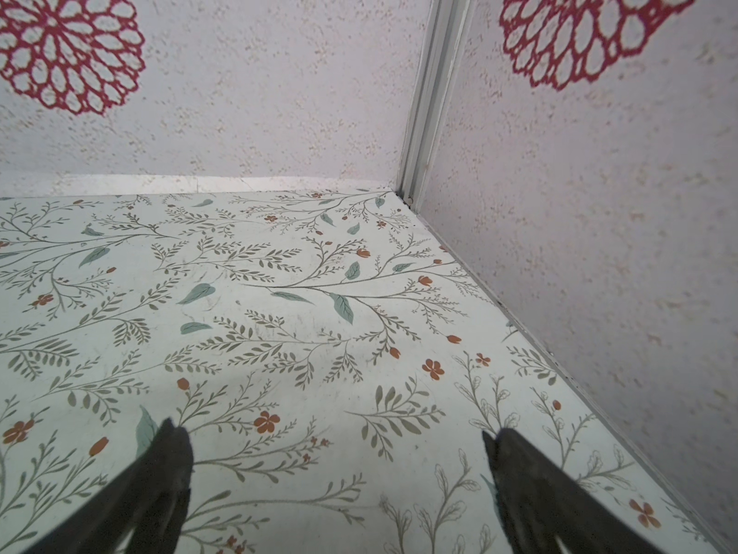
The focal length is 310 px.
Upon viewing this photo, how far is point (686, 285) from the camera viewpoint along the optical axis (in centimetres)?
24.3

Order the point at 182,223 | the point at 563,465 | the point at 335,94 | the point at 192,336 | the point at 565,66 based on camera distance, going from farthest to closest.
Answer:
the point at 335,94 → the point at 182,223 → the point at 565,66 → the point at 192,336 → the point at 563,465

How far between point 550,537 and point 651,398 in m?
0.261

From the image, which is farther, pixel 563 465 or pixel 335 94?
pixel 335 94

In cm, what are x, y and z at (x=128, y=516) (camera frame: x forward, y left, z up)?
(6.5, 5.3, -4.9)

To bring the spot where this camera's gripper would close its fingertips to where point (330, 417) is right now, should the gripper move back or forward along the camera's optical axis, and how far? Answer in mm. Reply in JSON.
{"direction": "forward", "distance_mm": 107}

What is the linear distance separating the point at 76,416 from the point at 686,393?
1.363 feet

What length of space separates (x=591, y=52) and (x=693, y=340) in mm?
234

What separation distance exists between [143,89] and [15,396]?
0.347 m

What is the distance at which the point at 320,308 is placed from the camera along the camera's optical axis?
0.275 metres

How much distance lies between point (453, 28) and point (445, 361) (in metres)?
0.413

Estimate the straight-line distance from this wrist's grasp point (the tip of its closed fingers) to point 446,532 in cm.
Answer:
11.6

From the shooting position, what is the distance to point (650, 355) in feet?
0.875

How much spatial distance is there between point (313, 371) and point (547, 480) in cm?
17.2

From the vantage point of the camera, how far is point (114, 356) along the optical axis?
20.6 centimetres

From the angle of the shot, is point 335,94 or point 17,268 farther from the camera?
point 335,94

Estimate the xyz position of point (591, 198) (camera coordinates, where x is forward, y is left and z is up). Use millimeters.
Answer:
(298, -201, 68)

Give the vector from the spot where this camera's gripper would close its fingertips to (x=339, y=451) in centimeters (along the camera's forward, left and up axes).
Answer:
(9.3, 1.0, -5.0)

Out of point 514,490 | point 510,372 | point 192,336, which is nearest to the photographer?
point 514,490

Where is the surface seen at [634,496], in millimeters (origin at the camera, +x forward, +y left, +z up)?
(200, -157, -122)

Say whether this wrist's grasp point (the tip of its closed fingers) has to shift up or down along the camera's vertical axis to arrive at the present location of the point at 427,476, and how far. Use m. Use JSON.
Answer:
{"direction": "down", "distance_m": 0.061}

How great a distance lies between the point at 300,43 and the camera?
39.3 cm

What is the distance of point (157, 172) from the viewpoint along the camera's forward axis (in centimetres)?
41.3

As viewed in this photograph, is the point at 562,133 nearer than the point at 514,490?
No

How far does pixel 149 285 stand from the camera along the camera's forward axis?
261 millimetres

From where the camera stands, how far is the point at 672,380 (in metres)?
0.255

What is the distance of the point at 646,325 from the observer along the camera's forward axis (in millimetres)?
268
